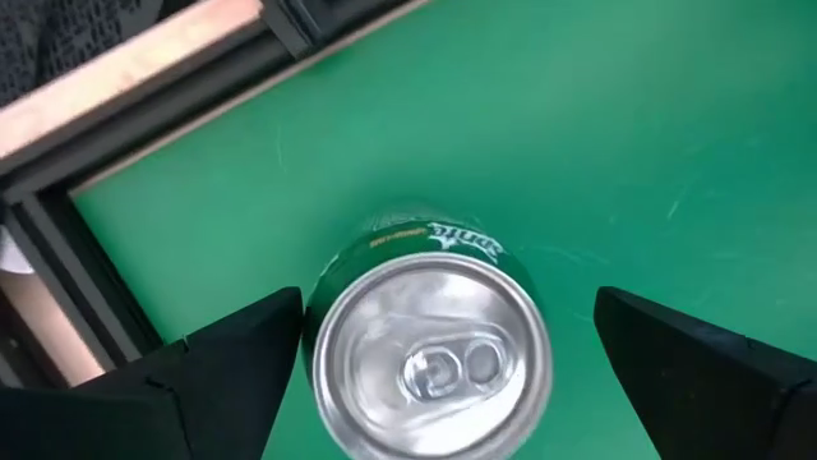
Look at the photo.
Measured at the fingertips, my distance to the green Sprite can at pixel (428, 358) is 1.8 cm.
